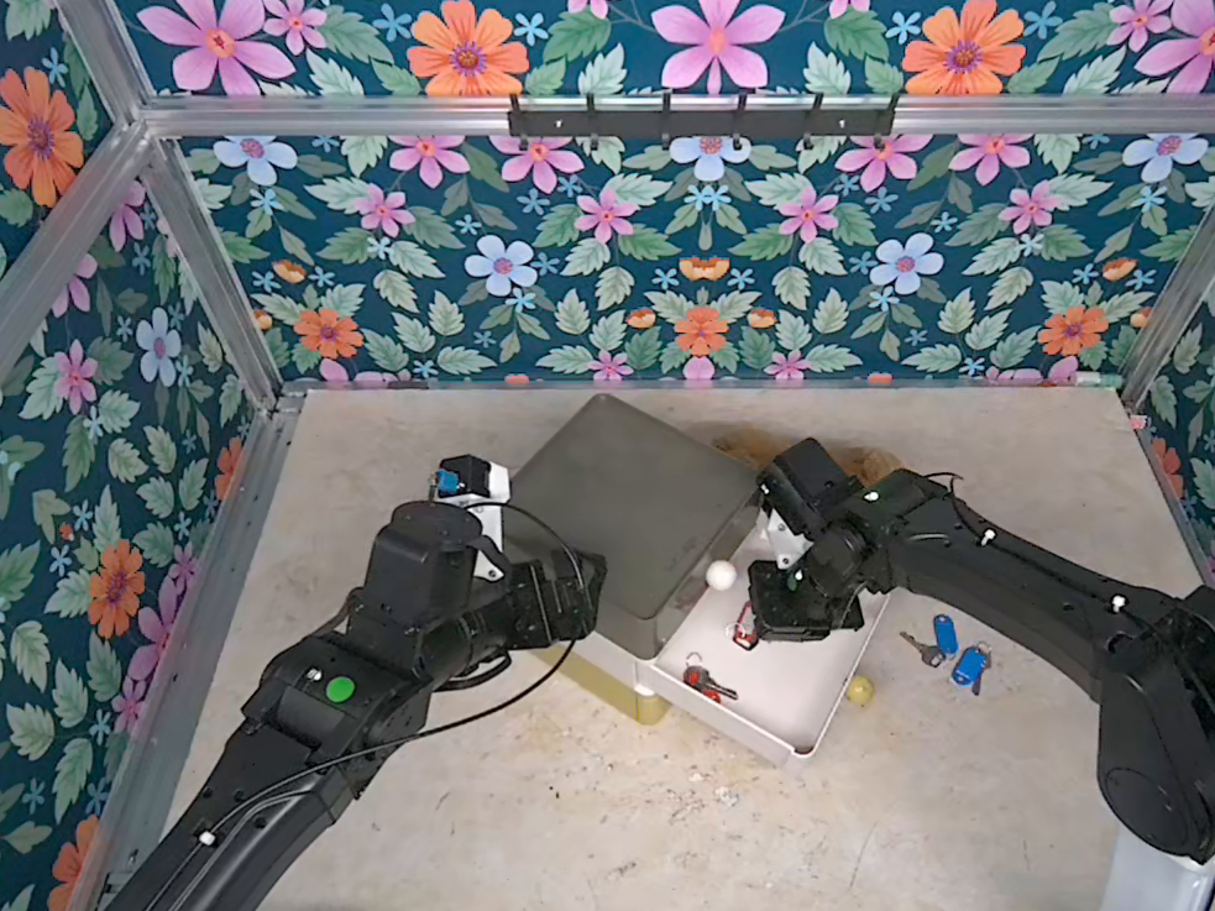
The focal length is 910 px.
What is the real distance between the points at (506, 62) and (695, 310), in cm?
38.9
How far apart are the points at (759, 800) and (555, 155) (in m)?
0.717
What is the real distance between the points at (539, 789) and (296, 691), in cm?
43.4
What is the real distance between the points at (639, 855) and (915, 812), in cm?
26.9
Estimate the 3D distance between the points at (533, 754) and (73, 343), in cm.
60.7
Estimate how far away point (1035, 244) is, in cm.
110.4
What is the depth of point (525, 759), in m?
0.909
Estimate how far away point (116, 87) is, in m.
0.911
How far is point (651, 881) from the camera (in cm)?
83.5
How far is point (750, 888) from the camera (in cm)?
83.2
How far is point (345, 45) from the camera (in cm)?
90.8
